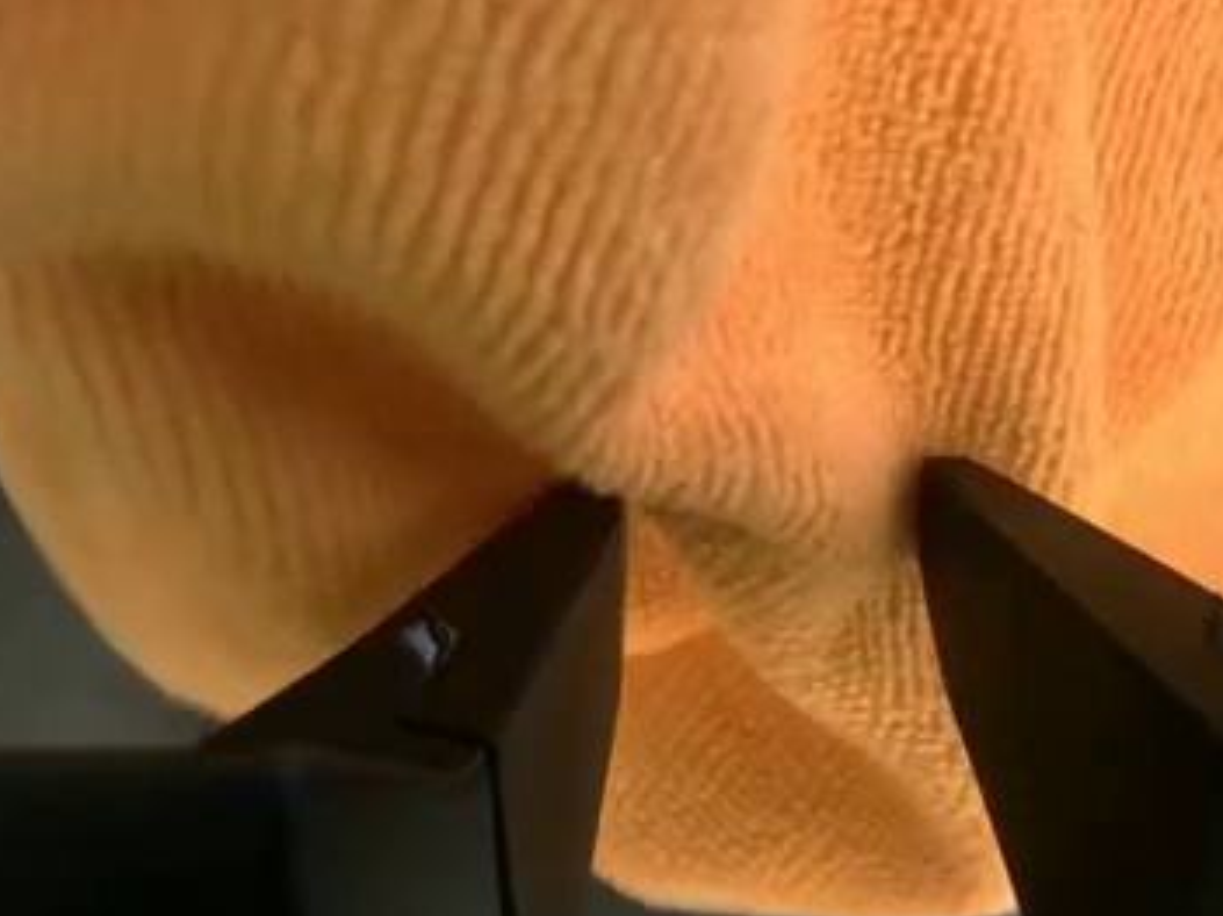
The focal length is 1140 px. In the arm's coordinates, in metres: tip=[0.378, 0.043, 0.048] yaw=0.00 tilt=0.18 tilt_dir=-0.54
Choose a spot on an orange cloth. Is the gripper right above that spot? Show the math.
Orange cloth: pixel (705, 106)
Spot straight below the gripper: (800, 527)
Error right in the picture: about -0.010 m
Error up in the picture: about 0.042 m
Picture right, in the arm's axes = (cos(yaw), sin(yaw)) = (cos(0.00), sin(0.00)) = (1.000, 0.000)
Picture up, in the arm's axes = (-sin(yaw), cos(yaw)) = (0.000, 1.000)
Move = error right * picture right + error up * picture up = -0.010 * (1.000, 0.000) + 0.042 * (0.000, 1.000) = (-0.010, 0.042) m
New position = tip + move = (0.378, 0.043) + (-0.010, 0.042) = (0.368, 0.085) m
Distance to move = sqrt((-0.010)^2 + 0.042^2) = 0.043 m
Lined up (within 0.02 m)? 0.043 >= 0.02, so no
